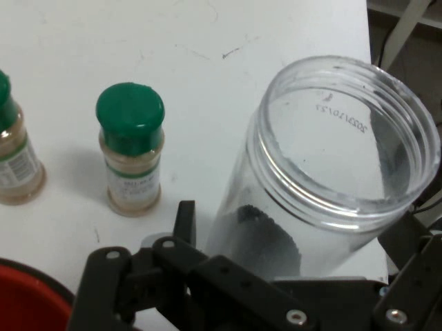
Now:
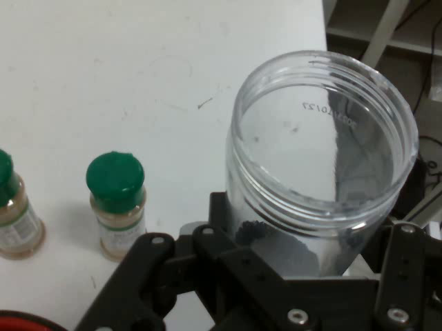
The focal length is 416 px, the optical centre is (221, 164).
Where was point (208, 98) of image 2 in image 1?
[234, 48]
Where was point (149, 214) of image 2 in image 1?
[164, 166]
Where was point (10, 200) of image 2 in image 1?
[5, 131]
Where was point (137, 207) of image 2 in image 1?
[152, 151]
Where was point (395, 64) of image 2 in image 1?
[421, 46]
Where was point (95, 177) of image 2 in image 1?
[107, 107]
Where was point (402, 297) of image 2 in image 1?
on the gripper
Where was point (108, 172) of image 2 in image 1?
[122, 103]
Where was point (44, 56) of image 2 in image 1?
out of view
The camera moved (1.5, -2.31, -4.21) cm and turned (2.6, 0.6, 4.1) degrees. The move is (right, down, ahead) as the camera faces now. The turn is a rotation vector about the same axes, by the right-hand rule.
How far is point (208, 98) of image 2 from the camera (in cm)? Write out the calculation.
In image 1: (234, 48)
Lens distortion: small
Without the rotation = (234, 48) rotated by (-2.6, -0.6, -4.1) degrees = (222, 68)
Parallax in y = 68 - 98 = -30 px
Pixels from centre = 68 - 164 = -96 px
Depth = (focal length * move down - pixels from centre * move ahead) / parallax = (416 * (-2.31) - (-96) * (-4.21)) / (-30) = (-960.96 - 404.16) / (-30) = -1365.12 / (-30) = 45.5 cm
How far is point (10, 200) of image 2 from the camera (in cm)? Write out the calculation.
In image 1: (5, 131)
Lens distortion: small
Without the rotation = (5, 131) rotated by (-2.6, -0.6, -4.1) degrees = (-1, 166)
Parallax in y = 166 - 200 = -34 px
Pixels from centre = 166 - 164 = 2 px
Depth = (focal length * move down - pixels from centre * move ahead) / parallax = (416 * (-2.31) - 2 * (-4.21)) / (-34) = (-960.96 - (-8.42)) / (-34) = -952.54 / (-34) = 28.0 cm
